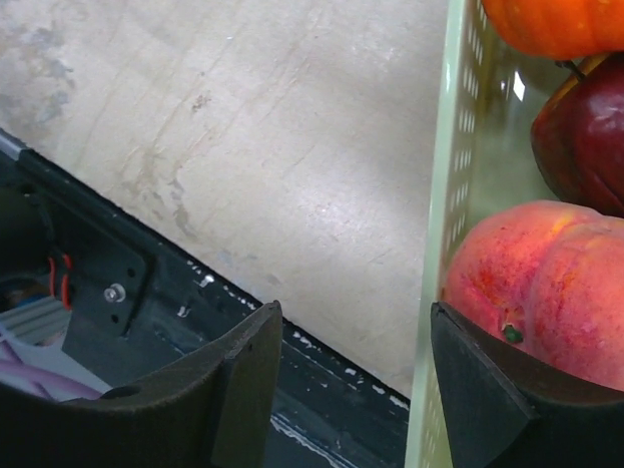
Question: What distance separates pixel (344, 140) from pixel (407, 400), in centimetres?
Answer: Estimated: 15.9 cm.

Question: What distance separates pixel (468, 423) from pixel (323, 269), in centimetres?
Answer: Estimated: 17.2 cm.

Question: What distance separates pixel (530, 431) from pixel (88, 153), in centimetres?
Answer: Estimated: 32.4 cm.

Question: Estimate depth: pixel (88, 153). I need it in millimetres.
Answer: Estimated at 314 mm.

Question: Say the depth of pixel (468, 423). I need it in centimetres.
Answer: Pixel (468, 423) sits about 9.4 cm away.

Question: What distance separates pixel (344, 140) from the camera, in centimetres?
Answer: About 24.1 cm from the camera.

